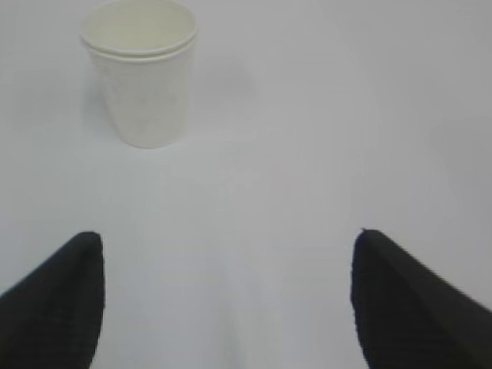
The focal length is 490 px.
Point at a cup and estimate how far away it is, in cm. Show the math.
Pixel: (138, 40)
Endpoints: (95, 67), (189, 76)
Size in pixels = sqrt((189 - 95)**2 + (76 - 67)**2) = 94 px
Physical size ~ 5.9 cm
Depth = focal length * physical size / size in pixels = 490 * 5.9 / 94 = 30.8 cm
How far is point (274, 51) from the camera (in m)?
0.436
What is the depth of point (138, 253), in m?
0.284
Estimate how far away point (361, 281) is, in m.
0.109
